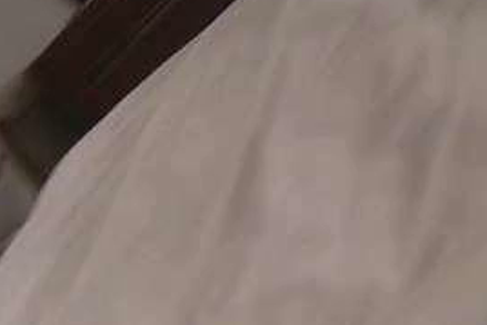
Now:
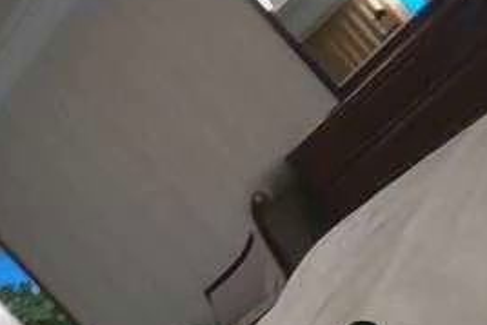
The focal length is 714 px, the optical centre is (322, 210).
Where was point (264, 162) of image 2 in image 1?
[2, 77]
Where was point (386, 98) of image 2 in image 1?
[126, 3]
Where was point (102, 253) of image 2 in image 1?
out of view
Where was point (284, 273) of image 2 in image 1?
[37, 187]
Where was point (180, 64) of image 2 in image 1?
out of view
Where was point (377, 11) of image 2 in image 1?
out of view
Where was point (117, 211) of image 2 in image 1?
out of view
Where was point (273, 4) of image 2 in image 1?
out of view
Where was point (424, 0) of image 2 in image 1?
out of view
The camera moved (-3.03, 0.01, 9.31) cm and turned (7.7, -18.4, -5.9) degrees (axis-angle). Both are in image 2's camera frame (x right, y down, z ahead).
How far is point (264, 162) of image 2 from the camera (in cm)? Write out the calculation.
In image 1: (2, 77)
Lens distortion: small
With the camera's turn undone = (2, 77) rotated by (-7.7, 18.4, 5.9) degrees = (262, 164)
Parallax in x = 262 - 264 = -2 px, too small to triangulate
Depth ≈ 375.5 cm
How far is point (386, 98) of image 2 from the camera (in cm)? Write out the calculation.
In image 1: (126, 3)
Lens distortion: small
With the camera's turn undone = (126, 3) rotated by (-7.7, 18.4, 5.9) degrees = (378, 103)
Parallax in x = 378 - 386 = -8 px, too small to triangulate
Depth ≈ 294.9 cm
